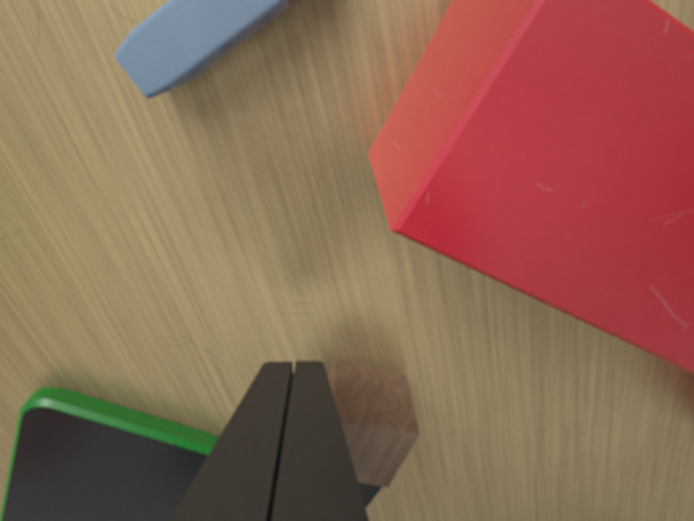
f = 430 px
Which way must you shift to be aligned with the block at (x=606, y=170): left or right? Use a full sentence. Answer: The block at (x=606, y=170) lies to the gripper's right.
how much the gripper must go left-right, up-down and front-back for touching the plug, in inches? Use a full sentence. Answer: Along the gripper's own axes, the plug is offset from the fingertips by 0.4 inches to the left, 3.1 inches up and 0.3 inches forward.
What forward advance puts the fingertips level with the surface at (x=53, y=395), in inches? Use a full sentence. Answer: Moving straight along its axis, the tool tip reaches the level of the surface at (x=53, y=395) after 0.7 inches.
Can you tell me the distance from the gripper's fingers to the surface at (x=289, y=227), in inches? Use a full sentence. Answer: The surface at (x=289, y=227) is located 1.4 inches from the end effector's fingertips.
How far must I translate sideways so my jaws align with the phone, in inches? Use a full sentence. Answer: The side offset from the fingertips to the phone works out to 3.1 inches to the left.
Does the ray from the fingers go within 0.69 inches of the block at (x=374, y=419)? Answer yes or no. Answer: no
